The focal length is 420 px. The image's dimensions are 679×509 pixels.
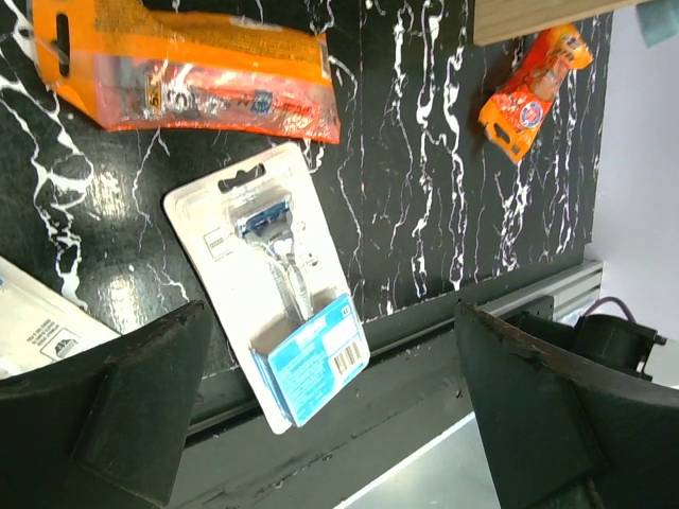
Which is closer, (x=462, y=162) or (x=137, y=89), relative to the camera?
(x=137, y=89)

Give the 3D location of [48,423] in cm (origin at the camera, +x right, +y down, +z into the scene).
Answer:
(-4.6, 2.6, 6.4)

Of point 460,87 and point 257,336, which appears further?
point 460,87

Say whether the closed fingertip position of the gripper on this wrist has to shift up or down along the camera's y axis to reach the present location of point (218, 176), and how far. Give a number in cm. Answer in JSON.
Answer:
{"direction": "up", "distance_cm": 7.0}

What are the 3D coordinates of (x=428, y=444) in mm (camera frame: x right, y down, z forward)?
(95, 204, 451)

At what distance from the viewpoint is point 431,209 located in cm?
40.0

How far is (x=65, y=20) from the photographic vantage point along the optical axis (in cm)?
19.2

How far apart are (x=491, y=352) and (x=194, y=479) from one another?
246 mm

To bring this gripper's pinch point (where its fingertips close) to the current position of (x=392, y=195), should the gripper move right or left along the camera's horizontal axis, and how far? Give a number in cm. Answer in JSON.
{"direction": "right", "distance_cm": 4.6}

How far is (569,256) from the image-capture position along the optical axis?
666mm

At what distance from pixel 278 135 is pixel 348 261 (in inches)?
4.69

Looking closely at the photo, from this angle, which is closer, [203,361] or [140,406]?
[140,406]

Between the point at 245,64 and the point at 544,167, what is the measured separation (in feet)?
1.461

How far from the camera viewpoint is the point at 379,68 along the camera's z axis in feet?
1.088

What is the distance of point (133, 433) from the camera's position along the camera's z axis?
9.2cm

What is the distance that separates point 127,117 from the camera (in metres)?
0.208

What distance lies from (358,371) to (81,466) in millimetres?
277

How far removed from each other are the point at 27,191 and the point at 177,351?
5.79 inches

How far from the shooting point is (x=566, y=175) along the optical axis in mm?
585

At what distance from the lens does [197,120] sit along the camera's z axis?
231 mm

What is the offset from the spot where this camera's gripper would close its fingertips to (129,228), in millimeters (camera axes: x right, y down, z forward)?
(-117, -36, 82)

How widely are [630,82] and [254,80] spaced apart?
670 millimetres

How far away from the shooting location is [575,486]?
0.077 m

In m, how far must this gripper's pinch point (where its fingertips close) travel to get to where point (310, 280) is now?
0.166

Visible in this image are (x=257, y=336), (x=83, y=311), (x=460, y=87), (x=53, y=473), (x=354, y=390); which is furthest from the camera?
(x=460, y=87)

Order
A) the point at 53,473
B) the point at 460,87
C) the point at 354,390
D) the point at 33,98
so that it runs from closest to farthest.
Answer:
1. the point at 53,473
2. the point at 33,98
3. the point at 354,390
4. the point at 460,87

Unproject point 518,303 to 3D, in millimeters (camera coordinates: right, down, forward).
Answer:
(233, 60, 542)
